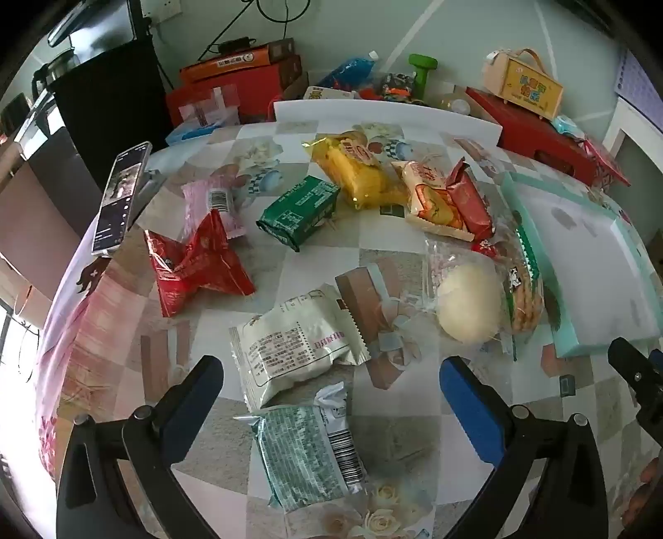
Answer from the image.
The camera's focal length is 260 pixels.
Operator: Where should a robot be, right or left of the pink packet at 208,193, to push it away from the side edge of the picture it's nearest?
Robot: Left.
Operator: Trimming a strip off just one side edge, which side, right or left, would you crop to cut out the red packet at 461,188 but keep the pink packet at 208,193?
Robot: Right.
Operator: Suppose a depth-based mist overlay is applied to the picture. Which of the phone or the white snack packet at 289,345 would be hidden less by the mist?
Robot: The white snack packet.
Operator: Should a planner that only sees the right half of the picture be able to grasp the red packet at 461,188?
Robot: Yes.
Operator: Horizontally in the camera view, the space between the white snack packet at 289,345 and the phone lies on which side of the phone, right or left?
Robot: Right.
Operator: If the phone were turned to face away from the white snack packet at 289,345, which way would it face in the image, right or left?
Robot: Left.
